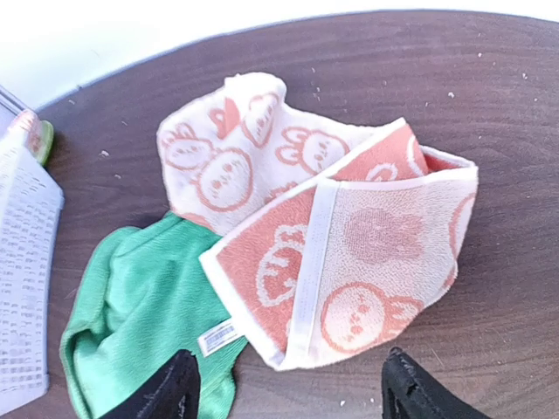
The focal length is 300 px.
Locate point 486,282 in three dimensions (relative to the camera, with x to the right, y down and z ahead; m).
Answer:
(0.155, 0.057, 0.186)

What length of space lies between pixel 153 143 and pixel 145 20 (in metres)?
0.224

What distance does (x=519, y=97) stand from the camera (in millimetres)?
229

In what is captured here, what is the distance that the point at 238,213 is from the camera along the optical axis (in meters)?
0.224

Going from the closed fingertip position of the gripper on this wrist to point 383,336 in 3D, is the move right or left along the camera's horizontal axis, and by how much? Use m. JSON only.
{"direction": "right", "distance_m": 0.062}

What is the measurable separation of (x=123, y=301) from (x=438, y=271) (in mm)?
235

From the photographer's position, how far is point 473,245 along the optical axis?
0.649 ft

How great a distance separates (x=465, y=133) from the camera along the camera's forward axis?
23.1 cm

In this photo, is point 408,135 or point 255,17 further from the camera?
point 255,17

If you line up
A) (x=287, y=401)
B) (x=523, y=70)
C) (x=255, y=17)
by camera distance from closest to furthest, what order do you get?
(x=287, y=401) < (x=523, y=70) < (x=255, y=17)

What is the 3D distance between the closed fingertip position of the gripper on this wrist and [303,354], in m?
0.094

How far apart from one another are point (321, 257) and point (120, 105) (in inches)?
14.34

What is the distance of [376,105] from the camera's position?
26.3 cm

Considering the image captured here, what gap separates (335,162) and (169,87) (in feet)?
0.832

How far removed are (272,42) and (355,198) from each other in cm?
24.5

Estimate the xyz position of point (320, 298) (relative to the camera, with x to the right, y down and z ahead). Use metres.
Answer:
(0.024, 0.059, 0.185)

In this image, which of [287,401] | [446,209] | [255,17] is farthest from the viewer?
[255,17]

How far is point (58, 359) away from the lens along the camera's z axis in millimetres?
246

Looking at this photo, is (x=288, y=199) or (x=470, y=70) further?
(x=470, y=70)

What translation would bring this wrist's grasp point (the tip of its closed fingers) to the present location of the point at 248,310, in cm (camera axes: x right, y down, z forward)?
(-2.7, 1.9, 11.1)

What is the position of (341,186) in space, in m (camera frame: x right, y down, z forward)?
(0.042, -0.016, 0.214)

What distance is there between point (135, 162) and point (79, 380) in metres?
0.239

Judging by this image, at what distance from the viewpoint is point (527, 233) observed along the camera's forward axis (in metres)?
0.187

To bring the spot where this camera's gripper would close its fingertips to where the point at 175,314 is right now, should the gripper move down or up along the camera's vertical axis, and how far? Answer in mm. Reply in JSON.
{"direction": "down", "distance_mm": 23}

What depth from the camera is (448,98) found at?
24.8cm

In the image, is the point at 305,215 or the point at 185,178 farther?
the point at 185,178

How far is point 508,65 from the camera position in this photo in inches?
9.65
